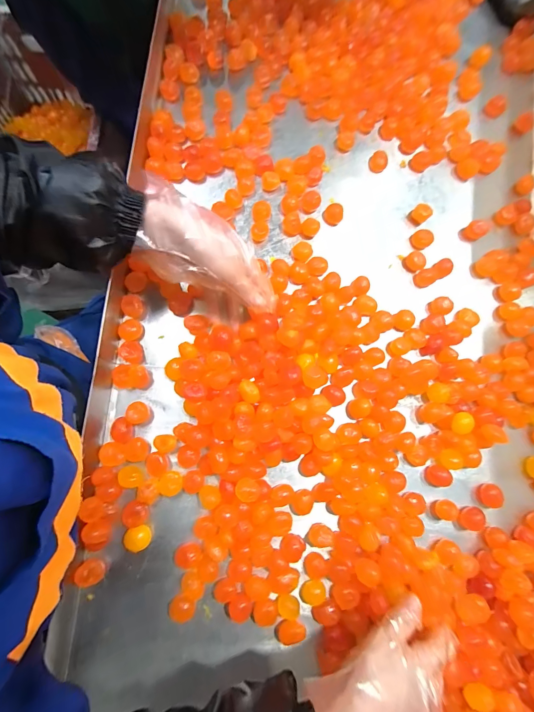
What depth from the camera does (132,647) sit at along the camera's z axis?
1.108ft

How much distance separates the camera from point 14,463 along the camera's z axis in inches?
7.65

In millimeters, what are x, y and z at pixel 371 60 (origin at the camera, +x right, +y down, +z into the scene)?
(150, -424, 473)

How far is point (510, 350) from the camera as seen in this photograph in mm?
412

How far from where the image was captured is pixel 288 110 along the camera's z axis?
466 mm

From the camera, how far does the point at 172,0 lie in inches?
18.16

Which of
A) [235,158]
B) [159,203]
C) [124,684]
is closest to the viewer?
[159,203]

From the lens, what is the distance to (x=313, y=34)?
47.6cm

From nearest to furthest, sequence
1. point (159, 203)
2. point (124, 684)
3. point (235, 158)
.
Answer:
point (159, 203) < point (124, 684) < point (235, 158)

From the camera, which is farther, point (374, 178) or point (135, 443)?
point (374, 178)

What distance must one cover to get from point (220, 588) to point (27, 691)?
181 millimetres

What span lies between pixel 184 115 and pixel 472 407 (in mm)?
531

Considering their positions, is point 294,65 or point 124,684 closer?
point 124,684

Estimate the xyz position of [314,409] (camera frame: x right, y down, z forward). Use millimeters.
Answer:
(55, 62, 380)

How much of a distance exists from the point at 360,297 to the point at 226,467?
0.260 meters

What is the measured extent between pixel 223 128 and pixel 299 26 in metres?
0.208

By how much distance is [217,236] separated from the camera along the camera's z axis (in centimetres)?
31.1

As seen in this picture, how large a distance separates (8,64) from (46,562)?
955 millimetres

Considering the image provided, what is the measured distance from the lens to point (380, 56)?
1.558 ft

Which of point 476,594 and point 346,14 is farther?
point 346,14

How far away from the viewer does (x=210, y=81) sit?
0.461 metres

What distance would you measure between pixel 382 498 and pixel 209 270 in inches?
12.08

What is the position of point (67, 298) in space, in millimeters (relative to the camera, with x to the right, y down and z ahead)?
(-435, -124, 717)
